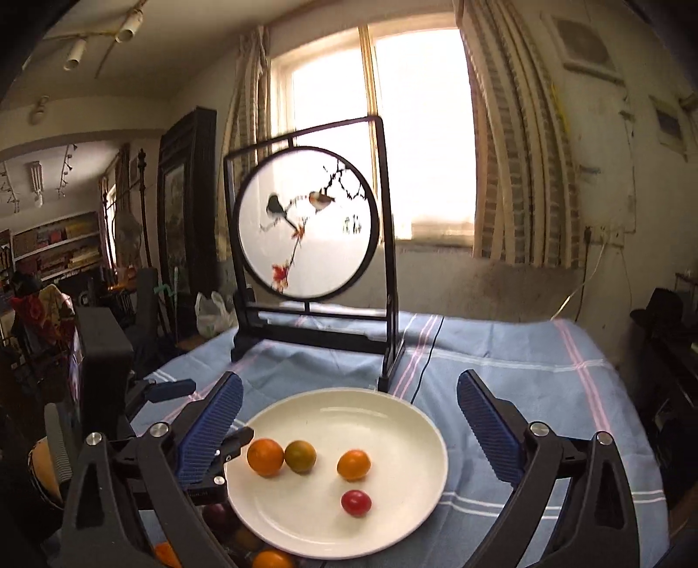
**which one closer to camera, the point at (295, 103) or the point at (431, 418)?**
The point at (431, 418).

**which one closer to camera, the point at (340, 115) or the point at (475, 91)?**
The point at (475, 91).

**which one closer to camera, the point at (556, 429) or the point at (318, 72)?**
The point at (556, 429).

